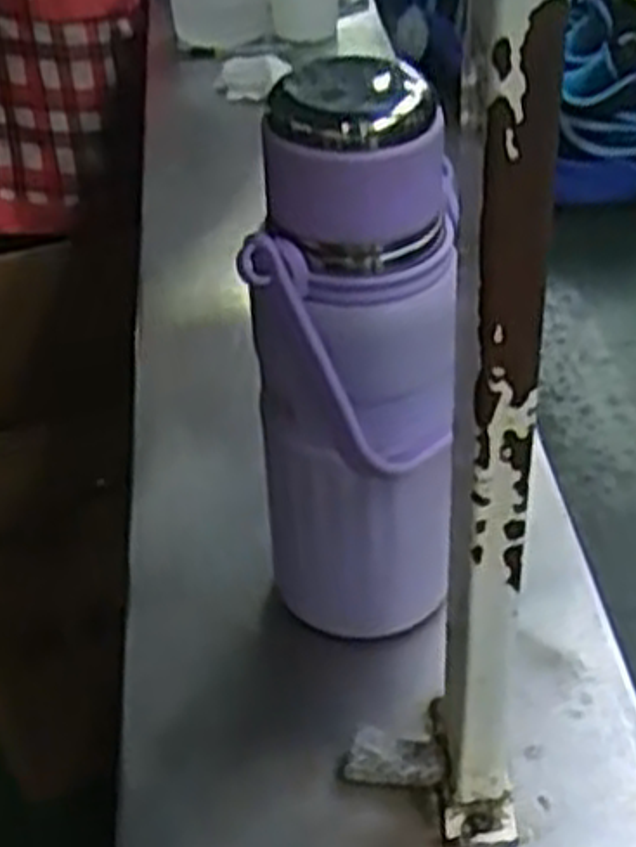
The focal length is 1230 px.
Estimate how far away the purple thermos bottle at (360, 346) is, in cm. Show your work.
Edge pixels: (345, 57), (345, 639)
Physical span ≈ 25.1 cm
Span in pixels = 639 - 57 = 582 px
Depth = focal length * physical span / span in pixels = 1230 * 25.1 / 582 = 53.0 cm
